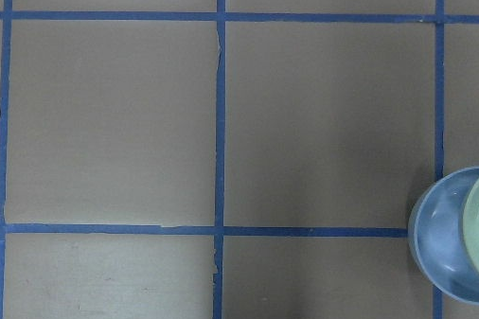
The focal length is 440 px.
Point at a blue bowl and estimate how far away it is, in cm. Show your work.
Pixel: (436, 245)
Edge pixels: (445, 177), (455, 298)
Apparent size = √((455 − 445)² + (298 − 177)²) = 121 px
True size ≈ 12.0 cm
Depth = focal length × true size ÷ apparent size = 440 × 12.0 ÷ 121 = 43.6 cm
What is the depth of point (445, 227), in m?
0.476
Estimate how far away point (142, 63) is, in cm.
49.3
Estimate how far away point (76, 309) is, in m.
0.484
